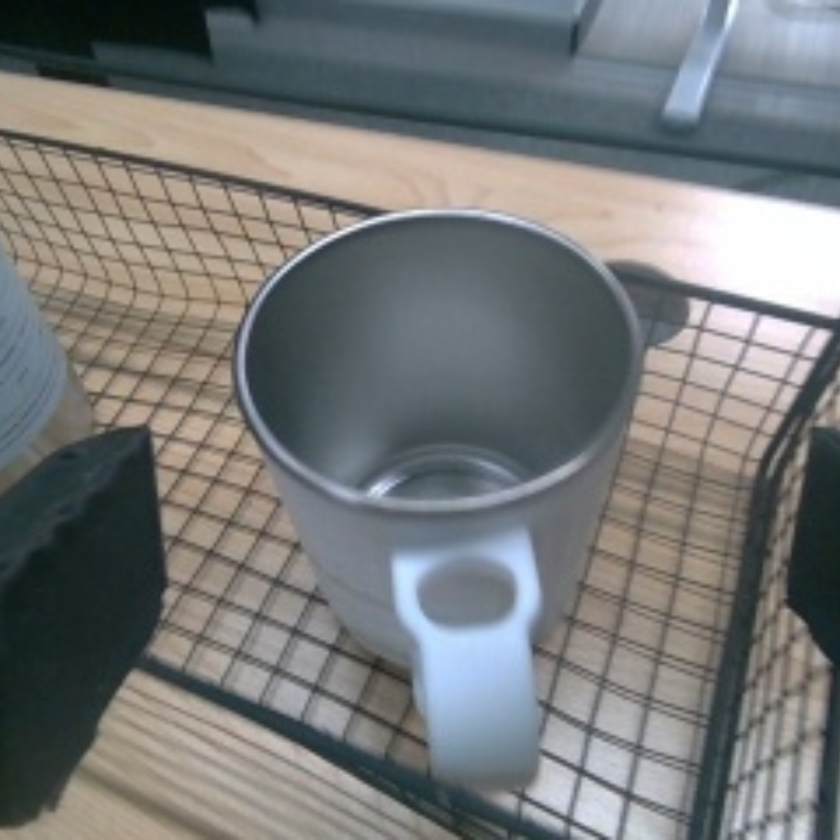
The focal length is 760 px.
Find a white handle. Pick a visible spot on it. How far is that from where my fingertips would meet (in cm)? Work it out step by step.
Where the fingertips would meet: pixel (468, 463), depth ≈ 11.2 cm
White handle: pixel (467, 596), depth ≈ 15.0 cm
Ahead = object depth - fingertip depth = 15.0 - 11.2 = 3.8 cm
Right of the fingertips ≈ 0.3 cm
Down from the fingertips ≈ 2.8 cm
Distance = sqrt(ahead^2 + right^2 + down^2) = sqrt(3.8^2 + 0.3^2 + 2.8^2) = 4.7 cm
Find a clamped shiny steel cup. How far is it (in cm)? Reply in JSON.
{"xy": [439, 355], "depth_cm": 22.1}
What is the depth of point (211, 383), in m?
0.293
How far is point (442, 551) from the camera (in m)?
0.143
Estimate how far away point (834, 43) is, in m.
1.596
